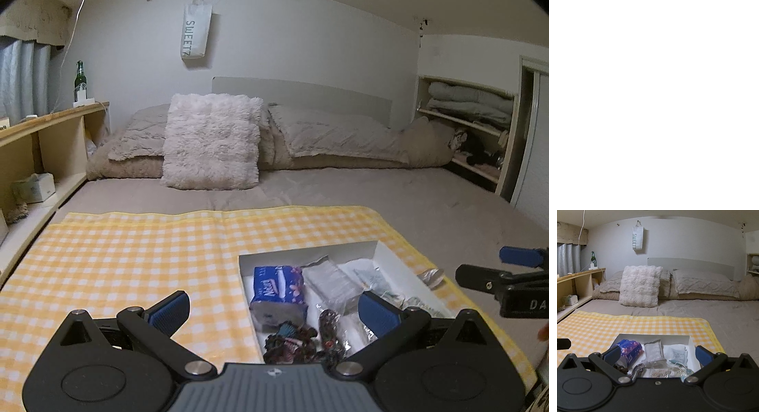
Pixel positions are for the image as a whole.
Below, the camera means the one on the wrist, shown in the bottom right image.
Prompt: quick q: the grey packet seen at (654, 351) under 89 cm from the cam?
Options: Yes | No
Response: Yes

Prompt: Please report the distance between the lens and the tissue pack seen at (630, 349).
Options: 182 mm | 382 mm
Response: 382 mm

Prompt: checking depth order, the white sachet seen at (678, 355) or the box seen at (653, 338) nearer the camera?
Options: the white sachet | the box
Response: the white sachet

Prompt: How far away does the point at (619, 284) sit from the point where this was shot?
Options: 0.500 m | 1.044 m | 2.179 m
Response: 1.044 m

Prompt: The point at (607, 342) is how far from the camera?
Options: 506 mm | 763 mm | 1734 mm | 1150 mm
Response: 506 mm

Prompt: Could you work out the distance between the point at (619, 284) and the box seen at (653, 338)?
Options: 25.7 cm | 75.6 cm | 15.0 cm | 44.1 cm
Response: 75.6 cm

